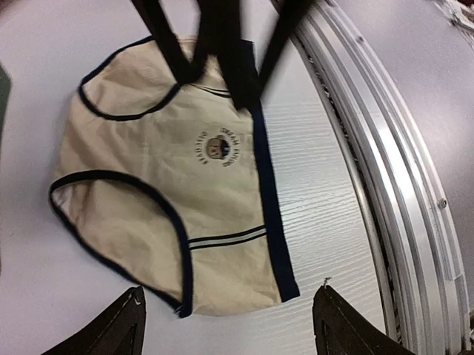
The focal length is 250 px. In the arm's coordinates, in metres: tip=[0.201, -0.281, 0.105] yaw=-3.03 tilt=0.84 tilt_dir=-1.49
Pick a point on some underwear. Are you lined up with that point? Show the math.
Underwear: at (164, 188)
Where the gripper would land if it went straight down: (226, 288)
Offset right in the image ~ -0.055 m
Offset up in the image ~ 0.084 m
Image right, in the arm's axes = (cos(yaw), sin(yaw)) = (cos(-3.03), sin(-3.03)) = (-0.994, -0.111)
Image up, in the arm's axes = (-sin(yaw), cos(yaw)) = (0.111, -0.994)
Move = offset right * image right + offset up * image up = -0.055 * (-0.994, -0.111) + 0.084 * (0.111, -0.994) = (0.064, -0.077) m
New position = tip + move = (0.201, -0.281) + (0.064, -0.077) = (0.265, -0.358) m
Length of the move = sqrt(0.064**2 + (-0.077)**2) = 0.100 m
Lined up (within 0.02 m)? 0.100 >= 0.02, so no
